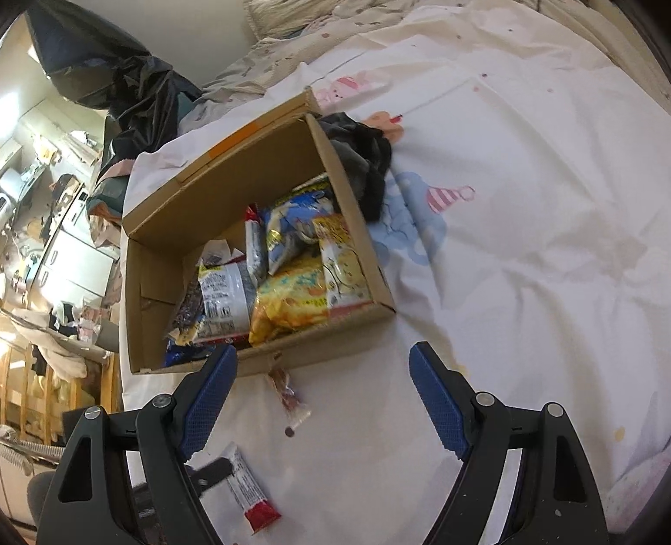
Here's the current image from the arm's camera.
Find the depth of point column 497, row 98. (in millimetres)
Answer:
234 millimetres
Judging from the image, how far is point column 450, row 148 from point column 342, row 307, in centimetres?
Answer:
21.8 centimetres
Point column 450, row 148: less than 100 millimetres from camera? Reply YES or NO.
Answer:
NO
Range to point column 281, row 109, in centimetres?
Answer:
34.4 centimetres
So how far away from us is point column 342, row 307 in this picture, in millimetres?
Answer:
194 millimetres
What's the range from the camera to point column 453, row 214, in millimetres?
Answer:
231 millimetres
